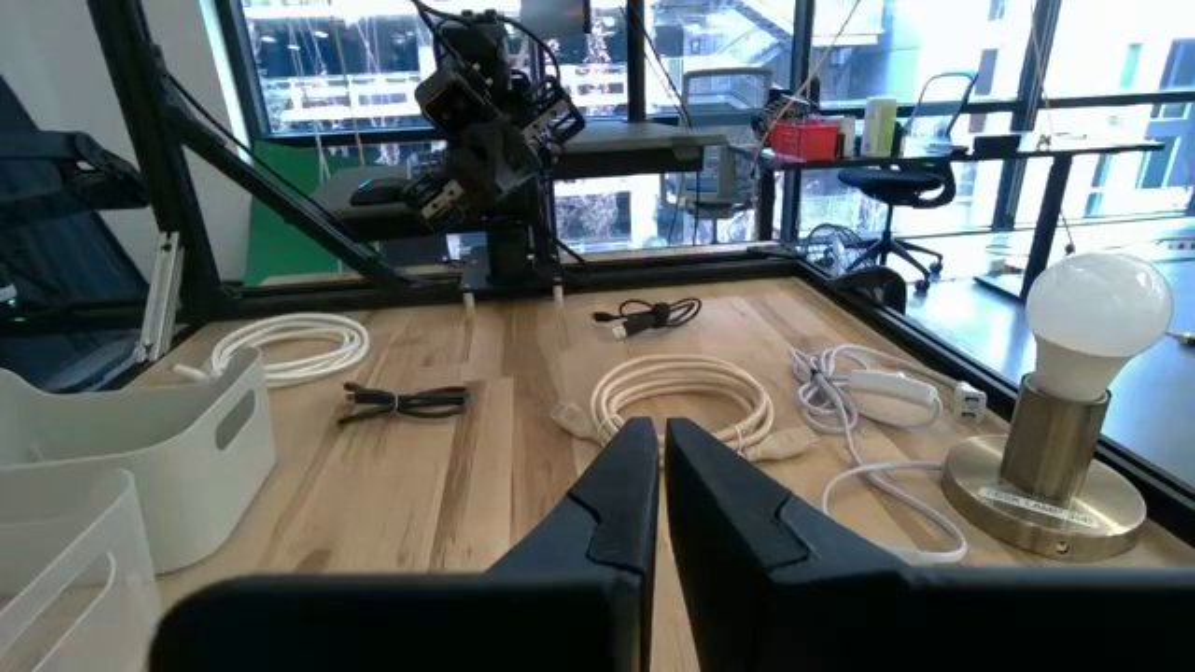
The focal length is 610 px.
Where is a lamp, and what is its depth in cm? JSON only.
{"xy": [1042, 497], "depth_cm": 33.8}
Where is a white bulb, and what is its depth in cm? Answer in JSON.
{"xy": [1102, 299], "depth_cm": 29.4}
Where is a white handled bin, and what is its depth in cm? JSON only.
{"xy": [183, 435], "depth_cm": 31.4}
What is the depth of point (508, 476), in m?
0.411
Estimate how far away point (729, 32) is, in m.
3.606
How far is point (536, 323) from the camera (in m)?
0.673
